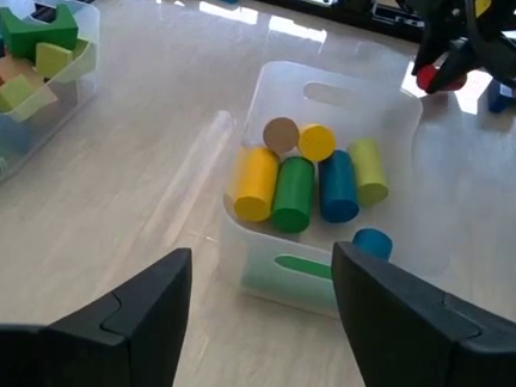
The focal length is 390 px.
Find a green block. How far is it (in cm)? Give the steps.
Position in the image: (22, 34)
Opposite edges: (1, 35), (77, 31)
Span in pixels = sqrt((77 - 1)**2 + (35 - 31)**2) = 76 px
True span ~ 6.4 cm
Depth = focal length * true span / span in pixels = 390 * 6.4 / 76 = 32.8 cm
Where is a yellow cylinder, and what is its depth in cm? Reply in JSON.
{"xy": [372, 186], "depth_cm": 32.3}
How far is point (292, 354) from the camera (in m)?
0.256
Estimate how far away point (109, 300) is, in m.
0.070
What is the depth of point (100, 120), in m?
0.391
